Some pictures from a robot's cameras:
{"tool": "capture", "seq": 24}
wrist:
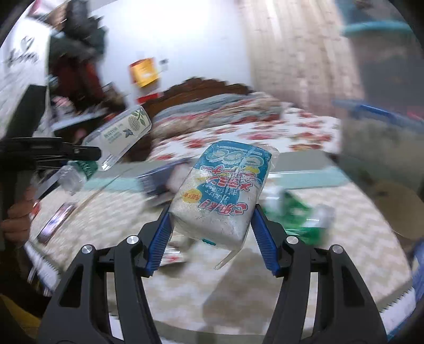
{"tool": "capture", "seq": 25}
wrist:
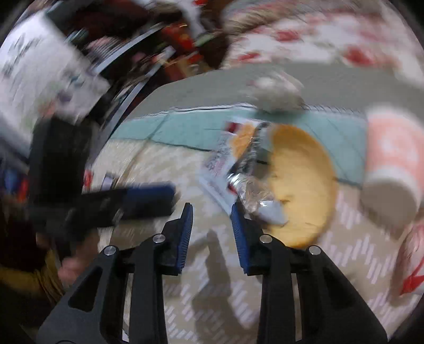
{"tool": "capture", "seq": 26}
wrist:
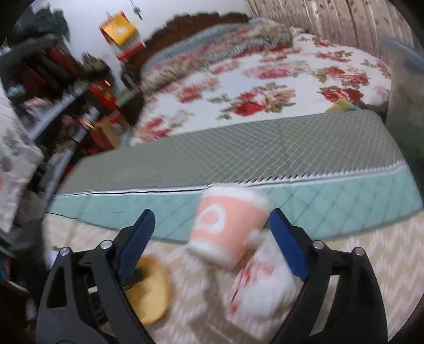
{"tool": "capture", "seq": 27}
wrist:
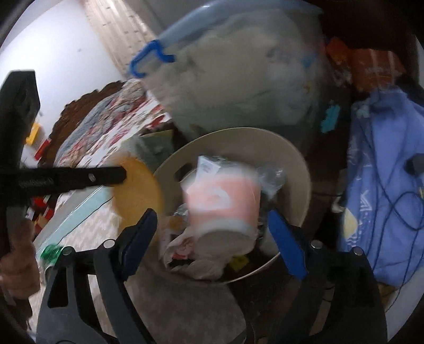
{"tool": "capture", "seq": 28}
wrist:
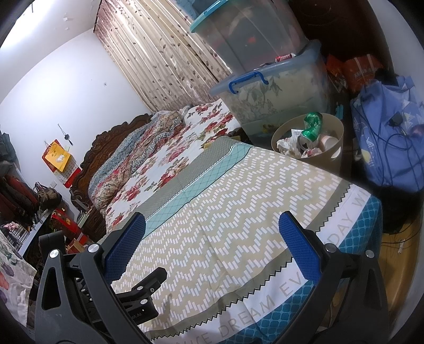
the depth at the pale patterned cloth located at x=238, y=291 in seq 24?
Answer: 135 mm.
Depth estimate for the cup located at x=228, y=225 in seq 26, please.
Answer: 144 mm.
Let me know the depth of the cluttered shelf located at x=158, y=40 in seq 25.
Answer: 1368 mm.
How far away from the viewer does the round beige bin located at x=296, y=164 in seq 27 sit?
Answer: 157 mm.
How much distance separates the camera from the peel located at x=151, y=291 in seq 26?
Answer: 148 mm.
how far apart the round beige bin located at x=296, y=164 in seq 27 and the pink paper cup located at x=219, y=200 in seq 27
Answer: 90 mm.
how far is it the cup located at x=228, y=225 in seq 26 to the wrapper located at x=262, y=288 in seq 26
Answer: 67 mm.
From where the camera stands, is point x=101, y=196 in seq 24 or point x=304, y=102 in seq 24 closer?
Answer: Point x=101, y=196 in seq 24.
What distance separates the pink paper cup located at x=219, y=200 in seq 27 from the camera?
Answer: 146 mm.
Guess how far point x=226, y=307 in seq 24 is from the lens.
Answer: 118 mm.
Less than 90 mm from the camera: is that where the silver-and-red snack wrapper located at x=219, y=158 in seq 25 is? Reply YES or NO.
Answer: NO.
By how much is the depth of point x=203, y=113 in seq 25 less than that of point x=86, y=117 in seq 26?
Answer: 1038 mm.
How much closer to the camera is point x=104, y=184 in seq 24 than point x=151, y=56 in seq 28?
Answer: 1059 mm.
